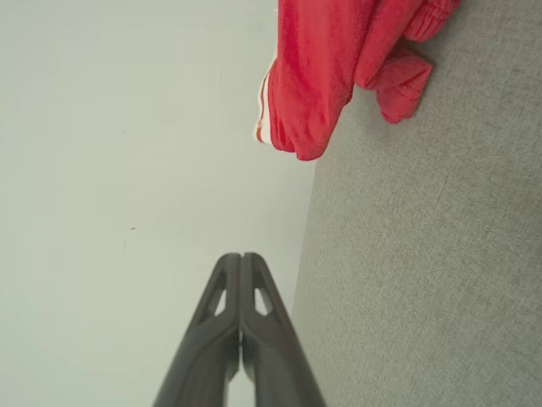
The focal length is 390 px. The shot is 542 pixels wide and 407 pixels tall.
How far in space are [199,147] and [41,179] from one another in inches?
8.52

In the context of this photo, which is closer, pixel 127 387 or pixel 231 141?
pixel 231 141

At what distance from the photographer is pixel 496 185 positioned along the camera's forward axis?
0.160 m

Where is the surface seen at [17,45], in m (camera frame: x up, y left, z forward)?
(0.188, 0.302, 0.454)

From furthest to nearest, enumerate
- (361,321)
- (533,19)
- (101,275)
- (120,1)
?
(101,275) → (120,1) → (361,321) → (533,19)

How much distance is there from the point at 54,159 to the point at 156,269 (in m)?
0.215

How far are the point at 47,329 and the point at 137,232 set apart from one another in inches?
8.97

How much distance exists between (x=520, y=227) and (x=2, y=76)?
54.9 centimetres

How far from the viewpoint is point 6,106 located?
47.6 centimetres

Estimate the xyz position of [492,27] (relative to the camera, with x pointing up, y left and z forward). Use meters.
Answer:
(0.071, -0.090, 0.164)

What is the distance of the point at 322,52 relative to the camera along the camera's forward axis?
0.614 ft

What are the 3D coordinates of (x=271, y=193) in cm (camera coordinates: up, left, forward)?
(1.3, 0.1, 57.7)

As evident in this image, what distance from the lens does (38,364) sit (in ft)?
2.052

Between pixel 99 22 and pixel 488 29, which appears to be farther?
pixel 99 22

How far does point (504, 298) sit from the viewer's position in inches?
6.07

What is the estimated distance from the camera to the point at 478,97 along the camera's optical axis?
0.172 m

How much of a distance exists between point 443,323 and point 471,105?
0.329ft

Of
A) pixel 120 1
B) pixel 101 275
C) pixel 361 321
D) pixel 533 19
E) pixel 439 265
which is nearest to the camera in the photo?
pixel 533 19

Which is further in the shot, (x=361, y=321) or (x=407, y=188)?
(x=361, y=321)

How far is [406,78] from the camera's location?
19.4cm

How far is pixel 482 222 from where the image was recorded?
0.167 metres

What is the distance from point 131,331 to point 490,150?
0.612 meters

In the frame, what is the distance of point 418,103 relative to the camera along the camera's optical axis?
0.212 m
